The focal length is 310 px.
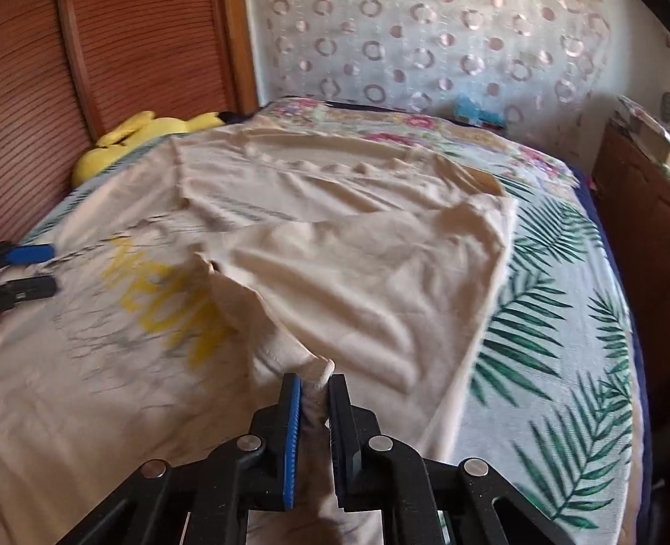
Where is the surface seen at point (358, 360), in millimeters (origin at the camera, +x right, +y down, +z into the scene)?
(12, 43, 148)

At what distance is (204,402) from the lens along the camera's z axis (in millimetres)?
132

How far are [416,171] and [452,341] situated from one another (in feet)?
0.622

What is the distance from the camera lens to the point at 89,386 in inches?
5.24

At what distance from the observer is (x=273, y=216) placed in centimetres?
23.9

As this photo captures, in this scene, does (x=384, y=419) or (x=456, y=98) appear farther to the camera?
(x=456, y=98)

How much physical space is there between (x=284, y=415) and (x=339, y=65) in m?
2.250

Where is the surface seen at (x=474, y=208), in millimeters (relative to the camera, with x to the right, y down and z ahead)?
(108, -51, 222)

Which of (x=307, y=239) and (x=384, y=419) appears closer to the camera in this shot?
(x=384, y=419)

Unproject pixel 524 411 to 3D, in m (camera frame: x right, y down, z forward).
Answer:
(0.102, 0.070, 0.130)

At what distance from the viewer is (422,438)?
11.8 cm

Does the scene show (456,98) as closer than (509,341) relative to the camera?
No

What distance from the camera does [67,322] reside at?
0.556ft

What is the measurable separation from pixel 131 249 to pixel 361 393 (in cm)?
21.7

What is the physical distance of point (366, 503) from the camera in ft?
0.200

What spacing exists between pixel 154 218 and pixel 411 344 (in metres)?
0.242

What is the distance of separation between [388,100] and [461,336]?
2.101 metres

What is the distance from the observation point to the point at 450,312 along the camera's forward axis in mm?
167

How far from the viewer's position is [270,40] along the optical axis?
1.781 metres

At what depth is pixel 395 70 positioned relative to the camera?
1.695 m

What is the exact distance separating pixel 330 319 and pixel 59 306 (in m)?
0.225

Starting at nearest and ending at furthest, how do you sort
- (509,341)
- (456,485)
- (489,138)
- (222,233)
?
(456,485)
(509,341)
(222,233)
(489,138)

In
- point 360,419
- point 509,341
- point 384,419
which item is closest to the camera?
point 360,419
